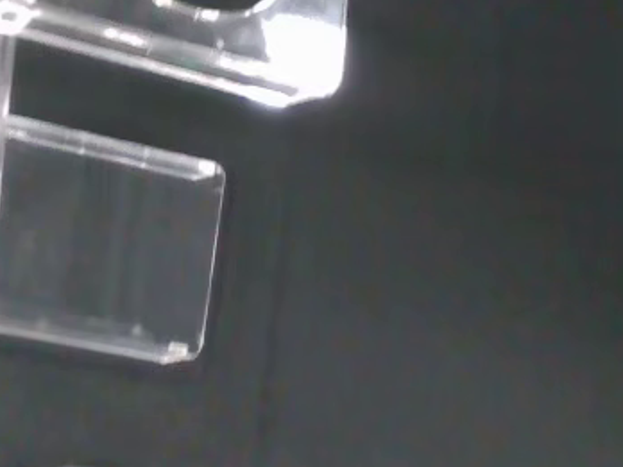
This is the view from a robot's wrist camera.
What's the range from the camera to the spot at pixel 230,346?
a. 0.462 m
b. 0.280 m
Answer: a.
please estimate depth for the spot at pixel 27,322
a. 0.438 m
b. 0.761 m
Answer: a.
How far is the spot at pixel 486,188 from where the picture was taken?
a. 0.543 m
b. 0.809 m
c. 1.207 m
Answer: a.
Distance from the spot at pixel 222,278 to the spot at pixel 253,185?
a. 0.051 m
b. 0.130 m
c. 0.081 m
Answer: a.
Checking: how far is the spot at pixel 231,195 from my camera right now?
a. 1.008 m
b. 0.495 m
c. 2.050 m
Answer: b.
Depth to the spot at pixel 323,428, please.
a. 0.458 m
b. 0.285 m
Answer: a.
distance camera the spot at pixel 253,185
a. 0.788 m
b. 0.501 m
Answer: b.
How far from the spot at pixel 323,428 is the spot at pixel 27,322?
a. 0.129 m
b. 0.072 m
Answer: a.
